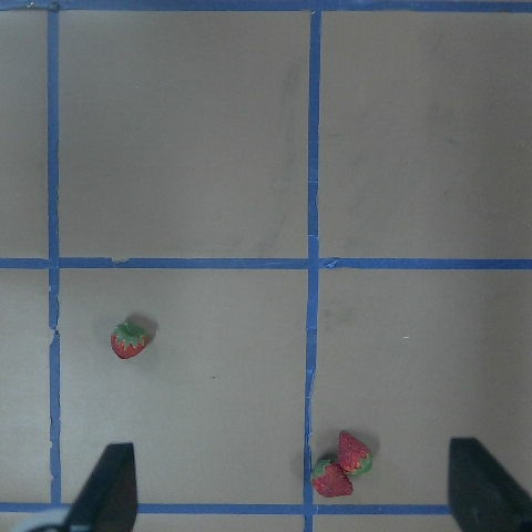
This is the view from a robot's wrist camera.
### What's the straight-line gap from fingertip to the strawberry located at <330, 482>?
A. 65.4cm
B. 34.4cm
B

